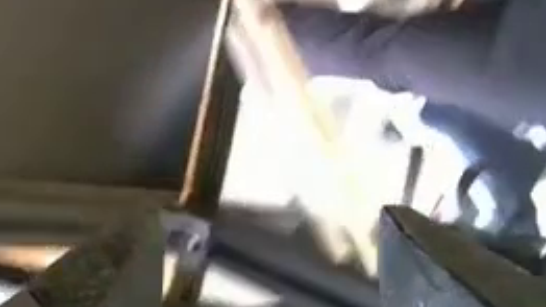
**Question:** please estimate depth for point [255, 220]
(A) 11.2 in (B) 6.4 in
**Answer:** A

**Question:** depth of point [146, 266]
(A) 3.3 in (B) 0.7 in (C) 1.5 in
**Answer:** A

**Question:** Give the depth of point [284, 220] relative to the camera.
(A) 17.6 in (B) 6.9 in (C) 11.0 in (D) 4.3 in
**Answer:** C

**Question:** What's the as-the-crow-flies distance from point [136, 247] to point [255, 220]?
(A) 4.1 in (B) 1.1 in (C) 2.2 in (D) 7.9 in
**Answer:** D

**Question:** What distance is there between point [146, 266] and point [59, 30]?
(A) 8.1 in (B) 22.5 in (C) 4.8 in (D) 13.5 in
**Answer:** A

**Question:** Which sits further from the lens, point [59, 30] or point [136, 247]?
(A) point [59, 30] (B) point [136, 247]
**Answer:** A

**Question:** In three-dimensional space, how far apart are point [284, 220] and point [317, 280]?
(A) 1.6 in (B) 6.0 in (C) 11.6 in (D) 3.1 in
**Answer:** A

**Question:** What depth does the camera see point [311, 243] at?
(A) 10.5 in (B) 7.4 in
**Answer:** A

